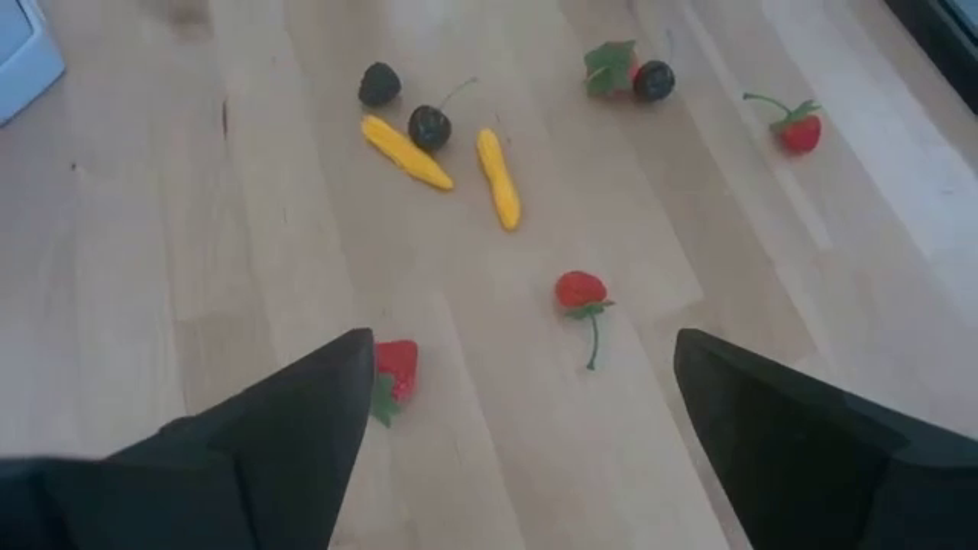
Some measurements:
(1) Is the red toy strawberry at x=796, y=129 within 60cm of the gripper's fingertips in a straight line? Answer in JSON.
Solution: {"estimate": true}
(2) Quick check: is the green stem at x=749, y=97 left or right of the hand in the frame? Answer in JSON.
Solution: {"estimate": "right"}
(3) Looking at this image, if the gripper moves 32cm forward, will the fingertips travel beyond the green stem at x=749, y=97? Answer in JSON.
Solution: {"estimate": true}
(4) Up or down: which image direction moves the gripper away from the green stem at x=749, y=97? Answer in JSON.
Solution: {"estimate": "down"}
